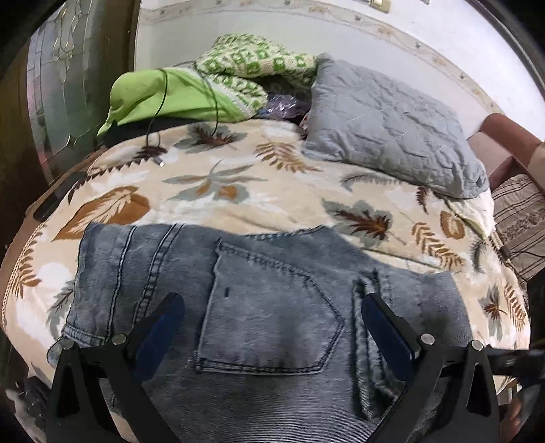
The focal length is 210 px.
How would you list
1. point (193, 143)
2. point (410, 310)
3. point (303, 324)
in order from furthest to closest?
point (193, 143) → point (410, 310) → point (303, 324)

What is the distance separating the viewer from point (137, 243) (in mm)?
161

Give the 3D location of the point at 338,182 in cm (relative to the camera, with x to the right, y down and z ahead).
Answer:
(14.0, -10.9, 41.4)

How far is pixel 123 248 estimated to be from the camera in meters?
0.155

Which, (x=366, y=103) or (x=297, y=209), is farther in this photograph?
(x=366, y=103)

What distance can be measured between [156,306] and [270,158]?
36.8 cm

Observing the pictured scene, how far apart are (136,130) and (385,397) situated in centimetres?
60.9

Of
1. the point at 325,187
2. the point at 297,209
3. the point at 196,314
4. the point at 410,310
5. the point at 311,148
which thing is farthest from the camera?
the point at 311,148

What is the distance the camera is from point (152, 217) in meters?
0.245

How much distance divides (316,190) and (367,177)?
0.189 m

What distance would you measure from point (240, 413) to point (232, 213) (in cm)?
22.4

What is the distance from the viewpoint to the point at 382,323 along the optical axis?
0.085 m

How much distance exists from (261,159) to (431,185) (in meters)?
0.506

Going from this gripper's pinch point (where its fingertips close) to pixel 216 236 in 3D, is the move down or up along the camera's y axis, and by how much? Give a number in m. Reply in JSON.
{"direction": "up", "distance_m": 0.033}

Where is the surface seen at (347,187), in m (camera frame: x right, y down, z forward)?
(0.158, -0.097, 0.406)

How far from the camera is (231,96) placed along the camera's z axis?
16.79 inches

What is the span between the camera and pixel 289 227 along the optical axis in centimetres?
27.9

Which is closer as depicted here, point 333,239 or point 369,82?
point 333,239

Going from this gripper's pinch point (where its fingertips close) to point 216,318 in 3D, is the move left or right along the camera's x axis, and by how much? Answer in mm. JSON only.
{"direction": "left", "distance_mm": 38}

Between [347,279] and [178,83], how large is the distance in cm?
52.7

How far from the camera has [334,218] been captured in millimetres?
318

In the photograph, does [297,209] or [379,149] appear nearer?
[297,209]

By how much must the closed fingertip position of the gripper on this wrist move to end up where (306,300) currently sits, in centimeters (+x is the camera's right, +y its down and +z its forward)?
(3.3, 2.7, 5.7)

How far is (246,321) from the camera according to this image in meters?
0.142

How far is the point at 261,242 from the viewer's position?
0.697 feet

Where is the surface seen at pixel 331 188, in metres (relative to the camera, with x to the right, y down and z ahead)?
(0.115, -0.087, 0.385)

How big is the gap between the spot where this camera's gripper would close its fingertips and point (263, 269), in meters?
0.061
